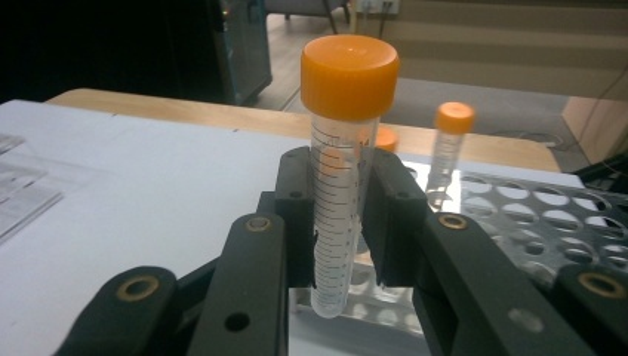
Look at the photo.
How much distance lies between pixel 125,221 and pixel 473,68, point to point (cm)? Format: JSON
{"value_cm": 141.7}

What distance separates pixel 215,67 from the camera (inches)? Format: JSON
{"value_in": 58.8}

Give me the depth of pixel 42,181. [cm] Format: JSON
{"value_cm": 35.2}

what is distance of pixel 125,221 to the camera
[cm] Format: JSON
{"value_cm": 30.2}

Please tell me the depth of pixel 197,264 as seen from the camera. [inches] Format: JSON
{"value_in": 10.3}

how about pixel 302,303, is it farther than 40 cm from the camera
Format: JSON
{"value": false}

